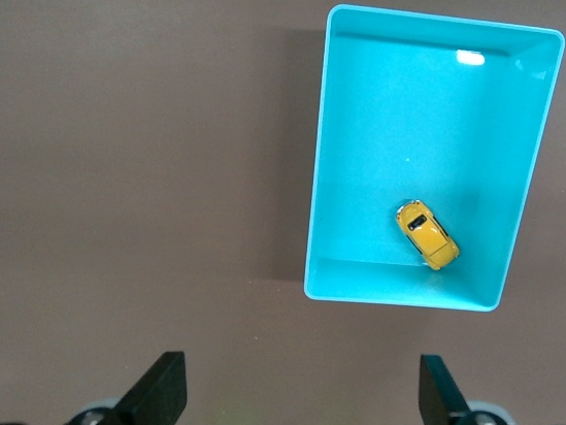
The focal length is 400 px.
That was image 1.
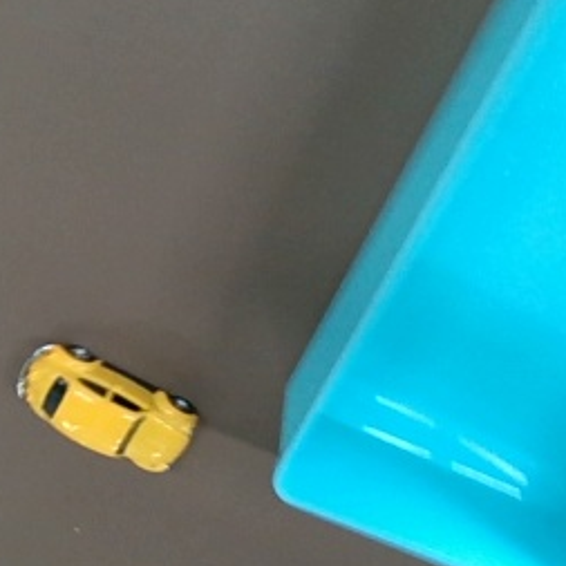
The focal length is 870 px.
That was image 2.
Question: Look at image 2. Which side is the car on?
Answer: left

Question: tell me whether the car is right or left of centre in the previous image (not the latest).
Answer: right

